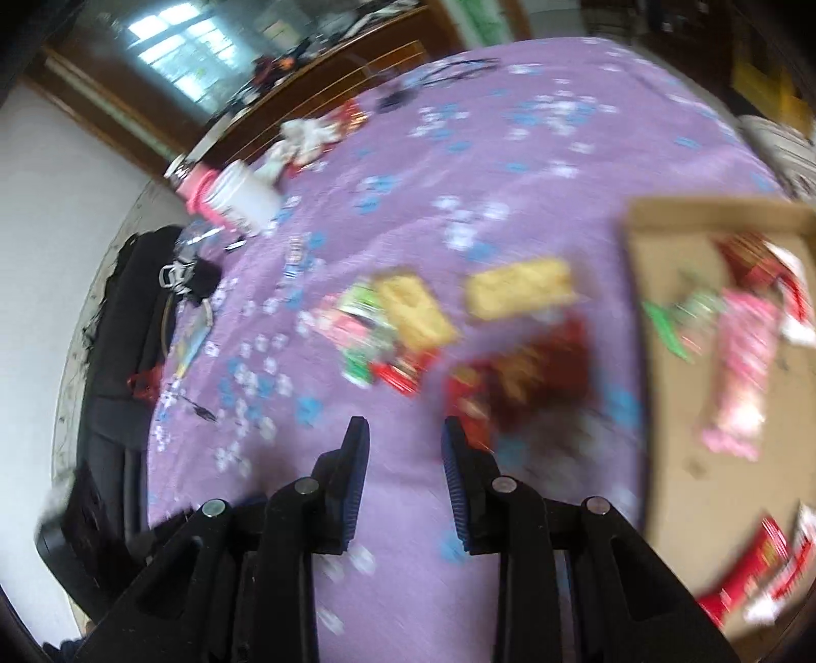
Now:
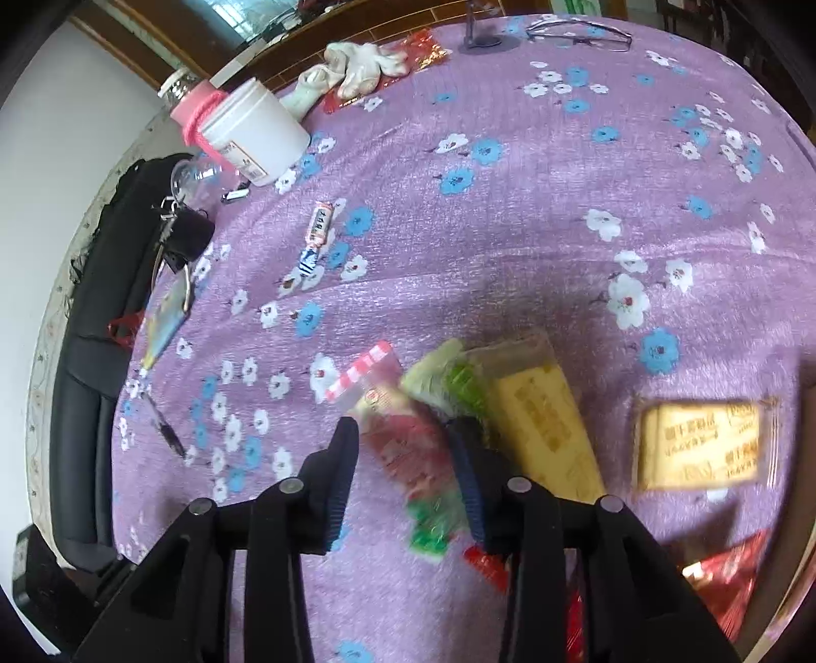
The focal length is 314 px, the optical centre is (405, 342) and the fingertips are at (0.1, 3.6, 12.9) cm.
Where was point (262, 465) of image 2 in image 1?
[272, 393]
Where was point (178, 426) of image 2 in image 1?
[210, 402]
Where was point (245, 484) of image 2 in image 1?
[260, 412]
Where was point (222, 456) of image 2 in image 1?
[244, 403]
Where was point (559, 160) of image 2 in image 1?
[427, 173]
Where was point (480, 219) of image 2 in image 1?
[380, 221]
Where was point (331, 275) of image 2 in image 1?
[304, 272]
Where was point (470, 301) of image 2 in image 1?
[374, 261]
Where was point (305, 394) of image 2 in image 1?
[297, 336]
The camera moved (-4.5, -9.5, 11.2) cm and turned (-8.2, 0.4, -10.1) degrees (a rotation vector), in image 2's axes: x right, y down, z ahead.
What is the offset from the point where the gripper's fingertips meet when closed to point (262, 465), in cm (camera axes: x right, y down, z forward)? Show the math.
In image 1: (272, 393)
Lens distortion: too large to triangulate
Estimated depth ≈ 17.6 cm
Right of the camera ≈ -9.2 cm
Down from the camera ≈ 7.9 cm
Offset = (right, down, depth) - fingertips = (-9.2, 7.9, 17.6) - (0.1, 3.6, 12.9) = (-9.3, 4.3, 4.7) cm
Between the fingers? no
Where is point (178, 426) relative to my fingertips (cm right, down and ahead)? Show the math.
In image 1: (210, 402)
Lens distortion: too large to triangulate
Estimated depth ≈ 23.0 cm
Right of the camera ≈ -21.3 cm
Down from the camera ≈ 7.8 cm
Offset = (right, down, depth) - fingertips = (-21.3, 7.8, 23.0) - (0.1, 3.6, 12.9) = (-21.4, 4.2, 10.1) cm
Between the fingers? no
